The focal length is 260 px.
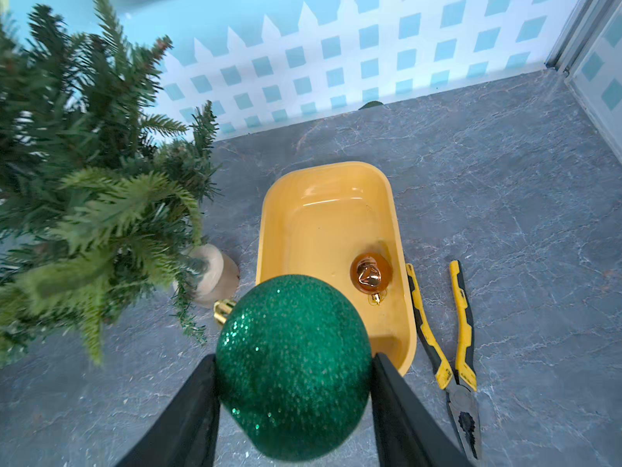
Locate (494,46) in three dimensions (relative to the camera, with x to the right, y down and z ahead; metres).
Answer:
(0.299, -0.285, 0.436)

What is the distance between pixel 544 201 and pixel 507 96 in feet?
0.59

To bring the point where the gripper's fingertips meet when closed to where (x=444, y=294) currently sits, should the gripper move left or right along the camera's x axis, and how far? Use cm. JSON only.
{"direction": "right", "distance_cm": 15.7}

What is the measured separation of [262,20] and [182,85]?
19.1 cm

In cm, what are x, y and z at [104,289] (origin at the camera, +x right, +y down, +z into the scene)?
(-11.5, 2.9, 14.0)

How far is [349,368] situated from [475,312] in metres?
0.29

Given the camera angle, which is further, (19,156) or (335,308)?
(19,156)

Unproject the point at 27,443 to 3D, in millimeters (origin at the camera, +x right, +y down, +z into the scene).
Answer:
(-395, 272, 348)

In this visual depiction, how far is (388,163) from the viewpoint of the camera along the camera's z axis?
414mm

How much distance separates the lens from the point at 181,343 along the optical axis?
362 millimetres

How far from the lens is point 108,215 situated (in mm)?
129

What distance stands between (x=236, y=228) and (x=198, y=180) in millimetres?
220

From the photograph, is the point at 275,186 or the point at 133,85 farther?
the point at 275,186

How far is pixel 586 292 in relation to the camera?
29.2 cm

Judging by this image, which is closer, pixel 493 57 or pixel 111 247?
pixel 111 247

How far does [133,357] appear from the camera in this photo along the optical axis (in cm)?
36.8

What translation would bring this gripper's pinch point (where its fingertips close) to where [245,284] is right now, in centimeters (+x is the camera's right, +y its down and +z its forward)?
(-9.8, 2.0, 28.2)

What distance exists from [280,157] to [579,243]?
0.42 m

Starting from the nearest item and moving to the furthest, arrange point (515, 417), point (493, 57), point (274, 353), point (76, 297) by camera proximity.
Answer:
point (274, 353) < point (76, 297) < point (515, 417) < point (493, 57)

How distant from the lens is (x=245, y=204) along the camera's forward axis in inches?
17.36

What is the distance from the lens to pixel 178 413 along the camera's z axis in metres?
0.06

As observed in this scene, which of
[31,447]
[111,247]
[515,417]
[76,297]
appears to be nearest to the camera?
[76,297]

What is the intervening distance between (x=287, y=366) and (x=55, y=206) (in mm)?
188

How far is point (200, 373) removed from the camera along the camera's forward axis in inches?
3.02

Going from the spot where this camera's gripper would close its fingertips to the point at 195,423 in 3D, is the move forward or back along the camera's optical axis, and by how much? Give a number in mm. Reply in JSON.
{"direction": "back", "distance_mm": 33}

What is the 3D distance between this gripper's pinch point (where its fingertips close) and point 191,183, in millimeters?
167

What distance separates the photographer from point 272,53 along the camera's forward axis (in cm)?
43.1
